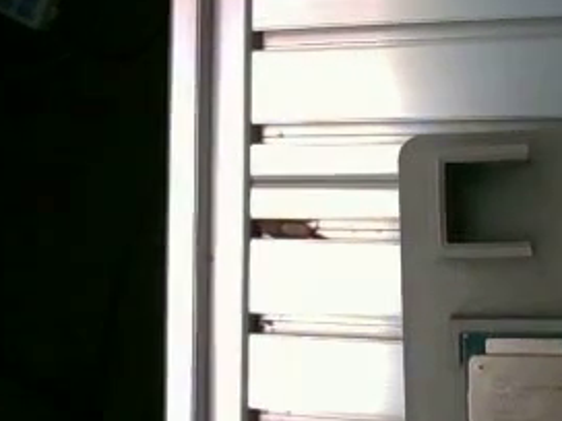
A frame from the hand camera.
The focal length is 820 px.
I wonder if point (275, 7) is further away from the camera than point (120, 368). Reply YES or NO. NO.
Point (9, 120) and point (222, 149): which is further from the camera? Point (9, 120).
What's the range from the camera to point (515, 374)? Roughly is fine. 0.29 meters.
